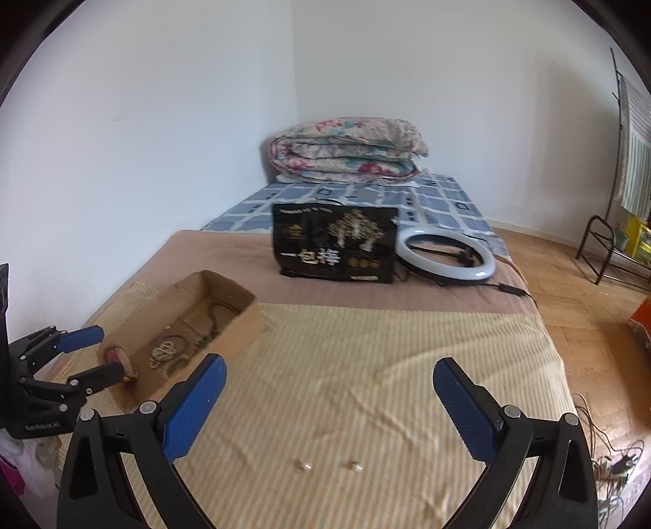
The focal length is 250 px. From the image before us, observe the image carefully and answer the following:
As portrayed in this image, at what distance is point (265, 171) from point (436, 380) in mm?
1285

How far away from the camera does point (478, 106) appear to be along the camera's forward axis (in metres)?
1.035

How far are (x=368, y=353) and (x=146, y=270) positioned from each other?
60.0 cm

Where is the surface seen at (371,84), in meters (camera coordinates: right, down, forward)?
(0.264, -1.204, 1.151)

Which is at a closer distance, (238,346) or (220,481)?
(220,481)

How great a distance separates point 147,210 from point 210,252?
25.2cm

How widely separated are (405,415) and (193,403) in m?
0.262

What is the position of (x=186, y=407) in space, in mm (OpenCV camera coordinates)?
(-49, 43, 68)

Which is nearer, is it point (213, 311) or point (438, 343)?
point (438, 343)

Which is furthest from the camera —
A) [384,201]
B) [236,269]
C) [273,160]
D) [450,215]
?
[273,160]

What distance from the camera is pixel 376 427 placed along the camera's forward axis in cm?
25.2

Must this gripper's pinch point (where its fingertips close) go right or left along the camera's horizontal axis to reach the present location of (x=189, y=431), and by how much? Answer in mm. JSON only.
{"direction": "left", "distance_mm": 49}

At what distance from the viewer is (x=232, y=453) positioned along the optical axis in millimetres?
225

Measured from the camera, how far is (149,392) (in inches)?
10.79

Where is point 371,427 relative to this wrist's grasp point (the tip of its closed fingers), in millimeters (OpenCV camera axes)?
(50, 132, 124)

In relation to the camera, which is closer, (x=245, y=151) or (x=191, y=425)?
(x=191, y=425)

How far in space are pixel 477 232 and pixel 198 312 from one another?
0.799m

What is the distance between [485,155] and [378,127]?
84.7cm

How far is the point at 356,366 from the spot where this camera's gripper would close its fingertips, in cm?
21.4

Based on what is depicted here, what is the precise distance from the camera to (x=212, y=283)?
0.428 meters

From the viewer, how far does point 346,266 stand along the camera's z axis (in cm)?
46.7

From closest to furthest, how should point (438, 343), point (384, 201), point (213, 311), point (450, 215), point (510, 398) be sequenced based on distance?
1. point (510, 398)
2. point (438, 343)
3. point (213, 311)
4. point (450, 215)
5. point (384, 201)

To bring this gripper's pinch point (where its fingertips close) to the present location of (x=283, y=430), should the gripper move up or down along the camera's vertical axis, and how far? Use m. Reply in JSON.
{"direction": "down", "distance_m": 0.137}

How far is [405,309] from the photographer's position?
1.355 feet

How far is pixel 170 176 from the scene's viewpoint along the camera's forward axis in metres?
0.614

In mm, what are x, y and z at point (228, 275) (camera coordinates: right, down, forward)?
(-219, -16, 522)

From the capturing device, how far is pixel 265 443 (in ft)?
0.784
